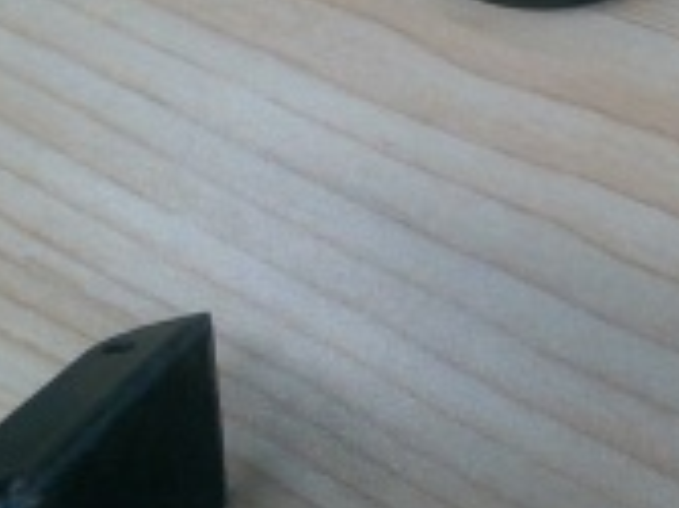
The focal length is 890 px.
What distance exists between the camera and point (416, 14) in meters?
0.14

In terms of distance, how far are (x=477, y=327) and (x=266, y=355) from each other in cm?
2.7

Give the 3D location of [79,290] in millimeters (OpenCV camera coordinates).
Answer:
(-33, 5, 122)

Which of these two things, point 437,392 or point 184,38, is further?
point 184,38

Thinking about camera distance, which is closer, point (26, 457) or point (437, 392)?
point (26, 457)

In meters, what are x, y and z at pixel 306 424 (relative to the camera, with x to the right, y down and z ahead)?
(-0.004, 0.020, 0.107)

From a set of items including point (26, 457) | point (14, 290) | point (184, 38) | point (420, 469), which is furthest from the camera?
point (184, 38)

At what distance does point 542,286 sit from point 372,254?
0.90 inches

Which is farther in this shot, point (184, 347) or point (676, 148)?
point (676, 148)

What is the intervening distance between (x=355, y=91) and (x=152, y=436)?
71 millimetres

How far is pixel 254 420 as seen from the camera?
108 mm

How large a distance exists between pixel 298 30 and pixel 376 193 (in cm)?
3.4

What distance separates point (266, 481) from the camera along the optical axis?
104 mm

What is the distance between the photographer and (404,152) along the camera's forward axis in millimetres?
126

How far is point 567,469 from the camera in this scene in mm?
98

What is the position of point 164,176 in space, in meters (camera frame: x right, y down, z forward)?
(-0.023, -0.010, 0.130)

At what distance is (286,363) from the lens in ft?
0.36

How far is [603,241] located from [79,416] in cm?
7.0

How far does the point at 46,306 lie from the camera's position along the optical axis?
121 millimetres

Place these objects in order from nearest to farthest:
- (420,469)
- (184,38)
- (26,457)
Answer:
(26,457) < (420,469) < (184,38)

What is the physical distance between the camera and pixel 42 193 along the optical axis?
0.13 m

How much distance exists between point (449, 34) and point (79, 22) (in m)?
0.06

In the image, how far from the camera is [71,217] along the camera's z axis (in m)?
0.13
